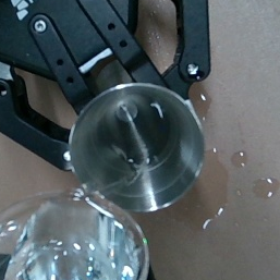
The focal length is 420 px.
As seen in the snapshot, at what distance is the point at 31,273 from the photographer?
13.4cm

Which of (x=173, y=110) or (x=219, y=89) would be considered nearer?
(x=173, y=110)

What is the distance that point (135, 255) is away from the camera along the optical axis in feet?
0.48

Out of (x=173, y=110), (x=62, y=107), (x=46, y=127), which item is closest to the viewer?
(x=173, y=110)

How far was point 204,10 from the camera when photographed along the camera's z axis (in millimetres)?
159

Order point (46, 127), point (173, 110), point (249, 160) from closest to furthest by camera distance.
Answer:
point (173, 110) → point (46, 127) → point (249, 160)

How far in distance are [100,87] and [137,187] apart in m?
0.05

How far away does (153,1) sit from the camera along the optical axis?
25.6 cm

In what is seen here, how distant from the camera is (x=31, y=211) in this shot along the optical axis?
156 mm

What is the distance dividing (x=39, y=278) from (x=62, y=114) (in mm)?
156

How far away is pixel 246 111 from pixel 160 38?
0.219ft

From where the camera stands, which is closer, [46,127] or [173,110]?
[173,110]

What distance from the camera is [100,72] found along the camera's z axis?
6.67 inches

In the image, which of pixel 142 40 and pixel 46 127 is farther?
pixel 142 40

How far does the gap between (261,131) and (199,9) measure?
110 millimetres

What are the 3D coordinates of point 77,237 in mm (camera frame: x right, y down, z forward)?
(-22, 34, 145)

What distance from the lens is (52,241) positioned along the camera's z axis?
0.473 ft

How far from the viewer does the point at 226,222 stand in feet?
0.84

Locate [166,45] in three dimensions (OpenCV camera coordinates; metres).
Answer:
(0.015, -0.058, 0.256)

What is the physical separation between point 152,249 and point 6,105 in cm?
14.2

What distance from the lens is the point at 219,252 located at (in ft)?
0.85

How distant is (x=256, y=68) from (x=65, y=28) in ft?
0.43

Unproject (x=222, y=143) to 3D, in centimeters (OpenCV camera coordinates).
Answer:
(4.8, 0.2, 25.4)
